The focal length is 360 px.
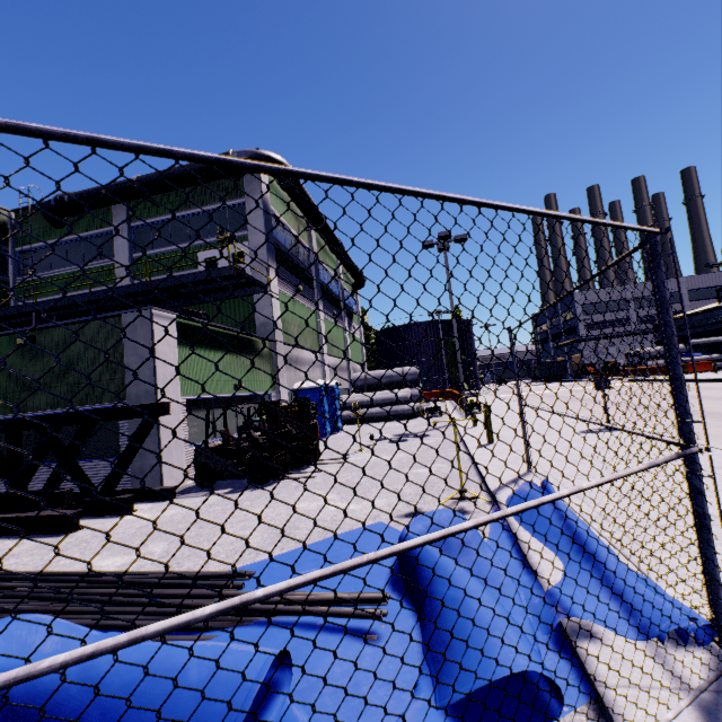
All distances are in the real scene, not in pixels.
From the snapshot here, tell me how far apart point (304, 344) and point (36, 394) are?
13.3 meters

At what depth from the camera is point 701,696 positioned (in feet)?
7.27

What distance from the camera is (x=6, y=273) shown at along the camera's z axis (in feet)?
69.6

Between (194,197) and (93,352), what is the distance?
1236 centimetres

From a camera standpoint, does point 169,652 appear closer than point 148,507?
Yes

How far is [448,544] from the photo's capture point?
4.27 meters

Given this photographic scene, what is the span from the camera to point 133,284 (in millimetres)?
15867

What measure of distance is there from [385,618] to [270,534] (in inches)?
133

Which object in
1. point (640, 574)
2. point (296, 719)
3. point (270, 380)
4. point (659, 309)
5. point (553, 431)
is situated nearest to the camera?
point (296, 719)

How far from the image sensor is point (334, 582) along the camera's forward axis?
415cm

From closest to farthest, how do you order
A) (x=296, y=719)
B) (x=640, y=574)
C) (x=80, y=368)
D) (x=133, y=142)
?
(x=133, y=142), (x=296, y=719), (x=640, y=574), (x=80, y=368)

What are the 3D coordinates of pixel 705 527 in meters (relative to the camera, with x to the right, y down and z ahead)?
(2.36, 1.14, 2.48)

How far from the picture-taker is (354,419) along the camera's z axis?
2411cm

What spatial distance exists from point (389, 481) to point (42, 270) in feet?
80.7

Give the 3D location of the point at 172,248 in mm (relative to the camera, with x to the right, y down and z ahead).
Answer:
(-10191, -6054, 19469)

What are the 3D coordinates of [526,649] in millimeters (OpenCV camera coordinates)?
(1077, 1878, 2352)

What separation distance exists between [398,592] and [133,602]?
111 inches

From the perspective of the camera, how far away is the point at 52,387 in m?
10.7

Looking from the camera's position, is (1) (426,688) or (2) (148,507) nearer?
(1) (426,688)

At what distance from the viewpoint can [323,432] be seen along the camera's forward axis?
1811cm

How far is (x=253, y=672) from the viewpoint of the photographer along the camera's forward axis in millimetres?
2336

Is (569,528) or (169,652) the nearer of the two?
(169,652)

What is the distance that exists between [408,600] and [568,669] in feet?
4.51
